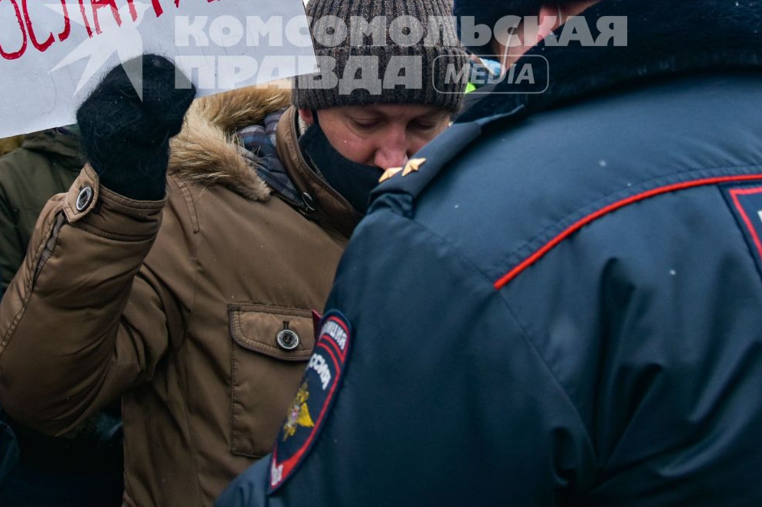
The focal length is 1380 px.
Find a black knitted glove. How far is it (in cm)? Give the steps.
Position in the image: (135, 125)
Edge pixels: (114, 191), (155, 54)
Size in the image = sqrt((155 - 114)^2 + (191 - 54)^2) = 143 px
True size: about 13.2 cm
Distance = focal length * true size / size in the image = 1380 * 13.2 / 143 = 127.4 cm
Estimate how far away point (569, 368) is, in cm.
94.6
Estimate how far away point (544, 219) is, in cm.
98.9
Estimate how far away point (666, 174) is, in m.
0.998
